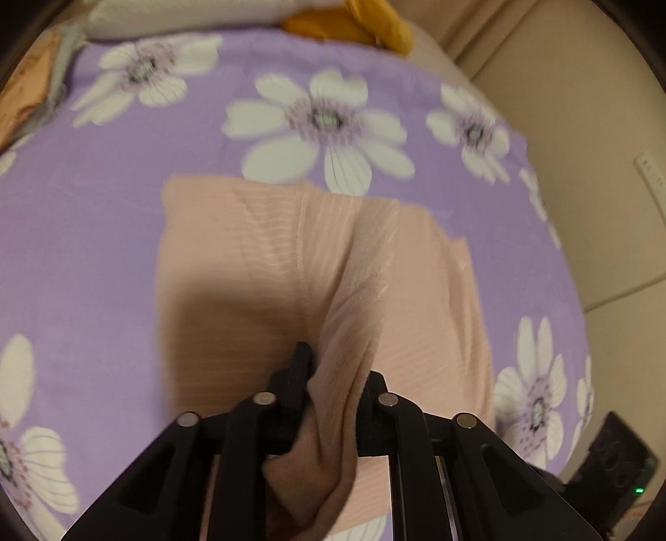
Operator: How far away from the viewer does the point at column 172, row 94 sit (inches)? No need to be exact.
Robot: 8 inches.
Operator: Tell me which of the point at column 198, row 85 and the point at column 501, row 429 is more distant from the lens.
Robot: The point at column 198, row 85.
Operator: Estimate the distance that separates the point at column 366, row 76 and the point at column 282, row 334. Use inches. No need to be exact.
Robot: 15 inches.
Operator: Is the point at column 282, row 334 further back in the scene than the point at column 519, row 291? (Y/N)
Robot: N.
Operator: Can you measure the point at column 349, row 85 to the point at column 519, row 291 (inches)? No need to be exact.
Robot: 15 inches.
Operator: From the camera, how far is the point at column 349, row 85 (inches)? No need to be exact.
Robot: 12 inches.
